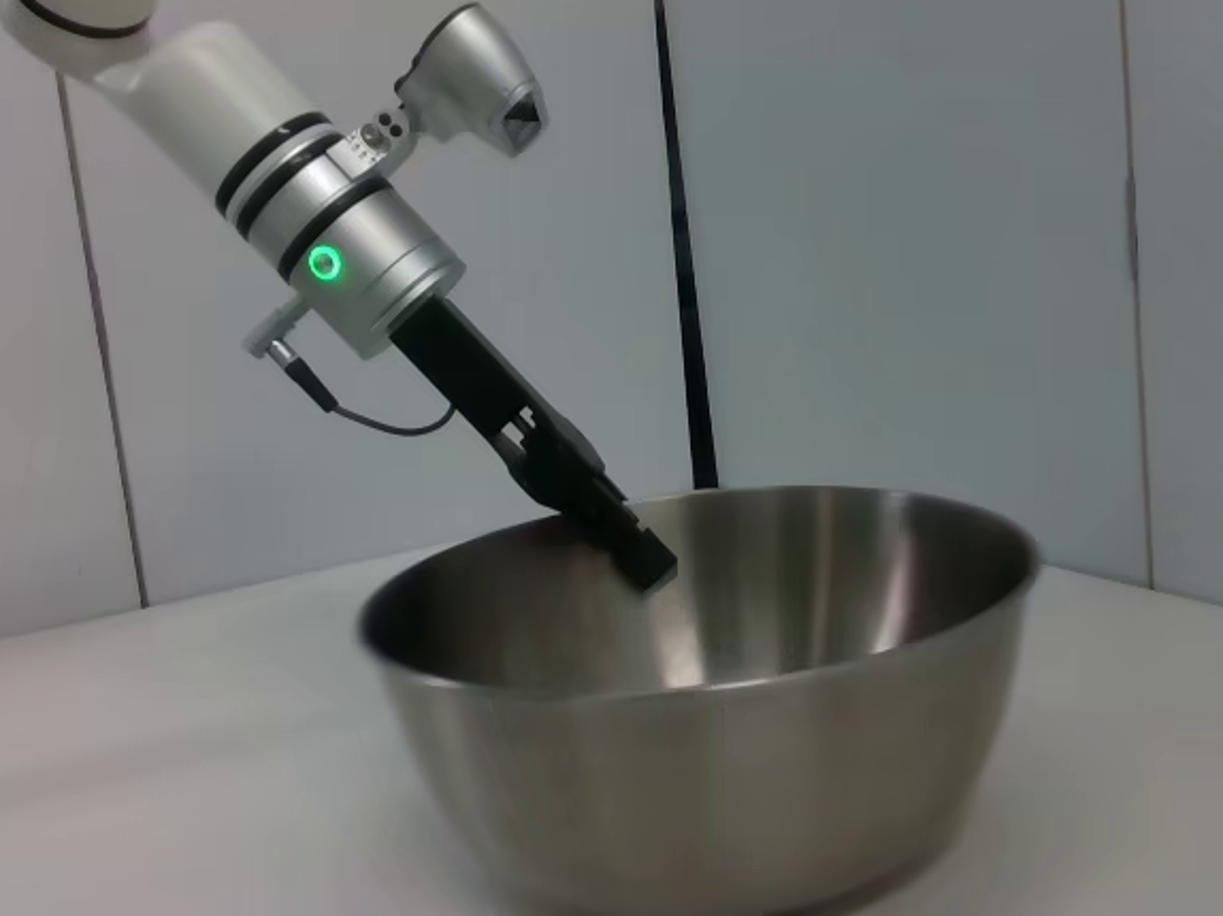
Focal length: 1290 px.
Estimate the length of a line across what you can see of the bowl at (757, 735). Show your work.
True span ≈ 17.2 cm
Edges: (401, 719), (1007, 689)
Span in pixels = sqrt((1007 - 401)^2 + (719 - 689)^2) = 607 px
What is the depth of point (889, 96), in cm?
74.5
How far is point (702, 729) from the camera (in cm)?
32.0
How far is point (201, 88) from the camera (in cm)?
46.8
